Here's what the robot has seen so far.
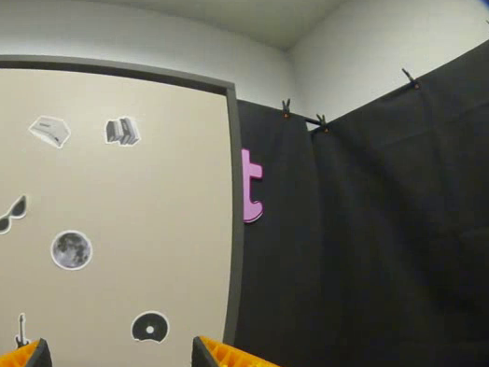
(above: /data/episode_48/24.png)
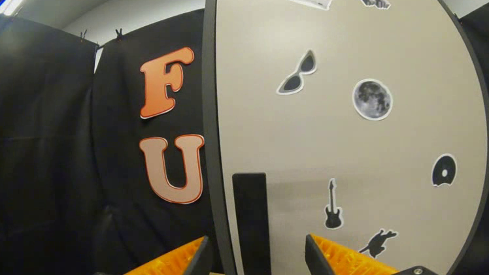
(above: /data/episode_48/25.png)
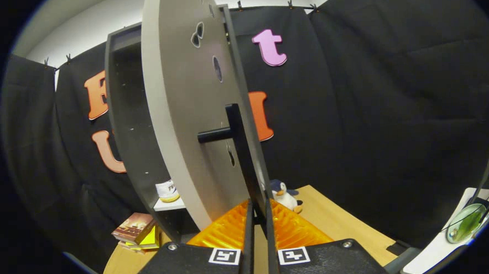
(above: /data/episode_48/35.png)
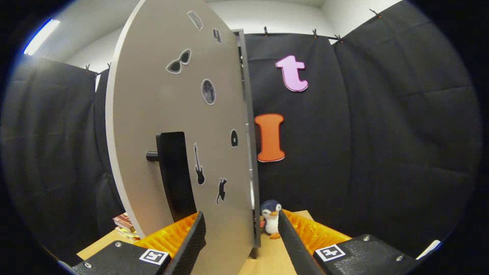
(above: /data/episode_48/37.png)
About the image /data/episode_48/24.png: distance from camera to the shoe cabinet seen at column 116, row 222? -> 31.6cm
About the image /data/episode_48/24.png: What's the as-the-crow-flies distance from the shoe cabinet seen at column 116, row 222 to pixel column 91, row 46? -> 135.5cm
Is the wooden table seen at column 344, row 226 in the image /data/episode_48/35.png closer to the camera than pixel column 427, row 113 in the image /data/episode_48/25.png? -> no
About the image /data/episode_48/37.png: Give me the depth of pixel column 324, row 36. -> 76.7cm
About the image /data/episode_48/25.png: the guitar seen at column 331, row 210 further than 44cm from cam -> no
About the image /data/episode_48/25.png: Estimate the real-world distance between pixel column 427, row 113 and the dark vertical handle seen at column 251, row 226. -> 25.1cm
